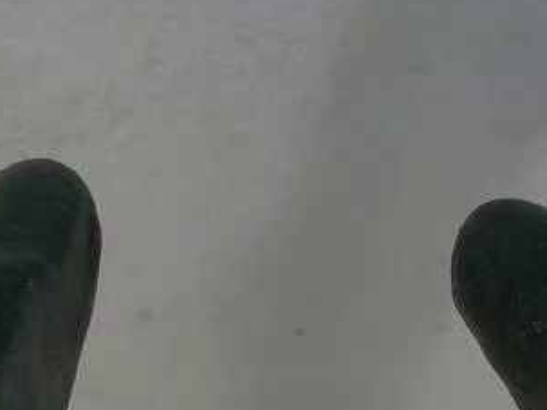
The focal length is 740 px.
Query: Need to know the nearer one: the spot at pixel 213,315 or the spot at pixel 26,271. Answer in a sentence.
Result: That's the spot at pixel 26,271.
Query: What depth would a depth sensor at the camera report for the spot at pixel 356,313? Tell me briefly.
Result: 423mm or so.
Query: In this picture, how far from the camera is the spot at pixel 157,33? Tell me briefly.
Result: Around 285mm.
Query: Estimate the camera's range to the spot at pixel 168,315. Answer in a sentence.
Result: It's about 413mm away.
Query: Could you estimate how far the spot at pixel 74,326 is from the camera? Answer in a sentence.
Result: The depth is 91mm.
Query: please estimate depth for the spot at pixel 282,186
Answer in a sentence.
Result: It's about 348mm away.
Query: How far is the spot at pixel 213,315 away from the spot at pixel 356,313? Tell me briefly.
Result: Roughly 82mm.
